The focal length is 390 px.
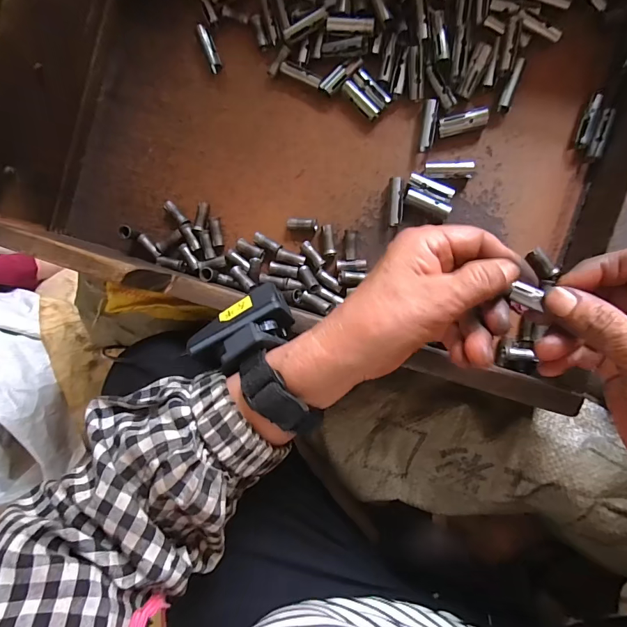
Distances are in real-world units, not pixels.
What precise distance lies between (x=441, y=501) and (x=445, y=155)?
11.37 inches

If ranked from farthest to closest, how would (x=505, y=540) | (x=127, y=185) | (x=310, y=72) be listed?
1. (x=505, y=540)
2. (x=127, y=185)
3. (x=310, y=72)

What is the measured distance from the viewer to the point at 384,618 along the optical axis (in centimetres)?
29.3

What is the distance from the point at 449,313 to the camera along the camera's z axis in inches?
8.31

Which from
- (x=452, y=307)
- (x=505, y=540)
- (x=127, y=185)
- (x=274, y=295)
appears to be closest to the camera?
(x=452, y=307)

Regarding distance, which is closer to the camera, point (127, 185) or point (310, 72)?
point (310, 72)

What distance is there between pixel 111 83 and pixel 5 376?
381mm

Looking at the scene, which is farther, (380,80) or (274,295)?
(380,80)

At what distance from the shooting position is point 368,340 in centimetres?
21.5

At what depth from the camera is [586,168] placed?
0.30 meters

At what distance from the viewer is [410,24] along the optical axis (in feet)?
0.97

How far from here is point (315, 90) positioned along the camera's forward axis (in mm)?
329

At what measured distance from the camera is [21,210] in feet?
1.06

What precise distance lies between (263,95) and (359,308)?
0.755ft

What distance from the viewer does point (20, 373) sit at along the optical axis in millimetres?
507

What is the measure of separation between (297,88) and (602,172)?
24.7 cm

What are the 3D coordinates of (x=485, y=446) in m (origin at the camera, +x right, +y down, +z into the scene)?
(0.139, 0.108, 0.320)

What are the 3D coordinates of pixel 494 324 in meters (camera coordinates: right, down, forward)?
(0.104, 0.007, 0.227)

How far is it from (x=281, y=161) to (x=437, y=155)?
130 millimetres

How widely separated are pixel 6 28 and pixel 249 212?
0.657 ft

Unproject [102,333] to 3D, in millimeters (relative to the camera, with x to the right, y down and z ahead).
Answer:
(-223, 21, 418)

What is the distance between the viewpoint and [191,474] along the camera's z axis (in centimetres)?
23.0

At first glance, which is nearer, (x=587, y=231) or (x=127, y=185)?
(x=587, y=231)
